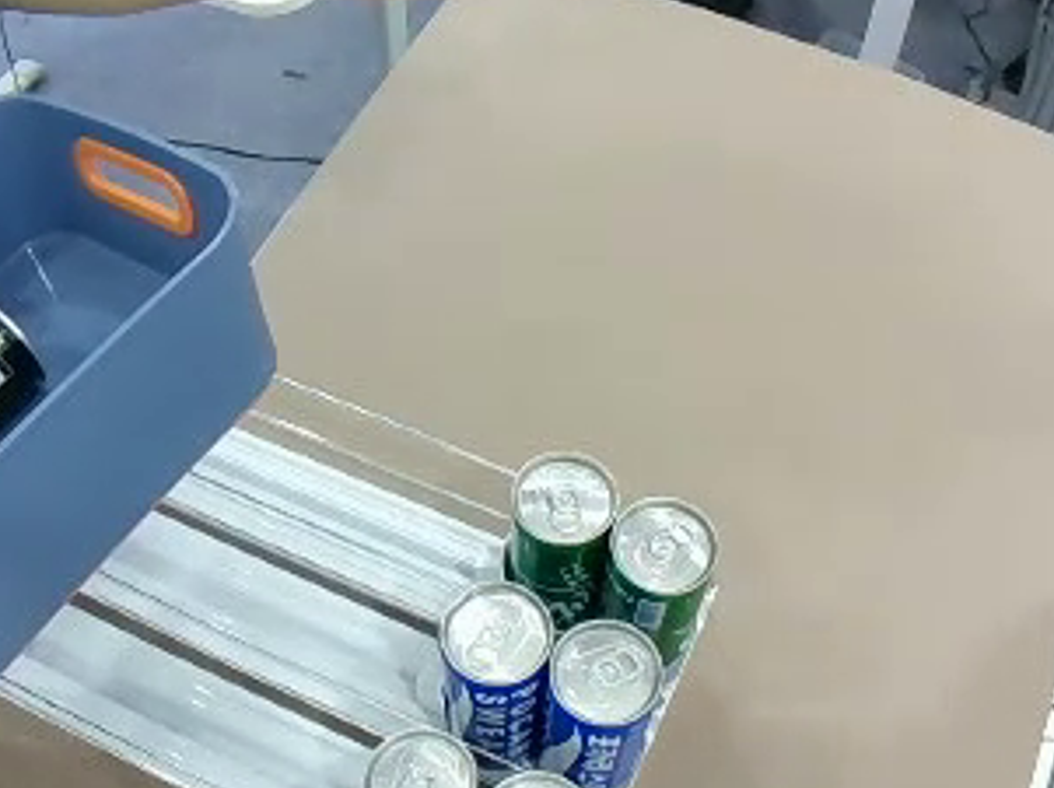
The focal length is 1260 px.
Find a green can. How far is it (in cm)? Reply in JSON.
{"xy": [667, 544], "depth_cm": 58.8}
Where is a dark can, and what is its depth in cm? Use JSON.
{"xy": [565, 495], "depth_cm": 60.3}
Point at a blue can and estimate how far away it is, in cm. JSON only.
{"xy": [495, 635], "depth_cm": 57.1}
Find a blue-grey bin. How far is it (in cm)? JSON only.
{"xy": [152, 229], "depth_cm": 55.0}
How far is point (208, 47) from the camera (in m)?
2.25
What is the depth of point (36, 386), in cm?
52.9
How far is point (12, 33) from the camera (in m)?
2.30
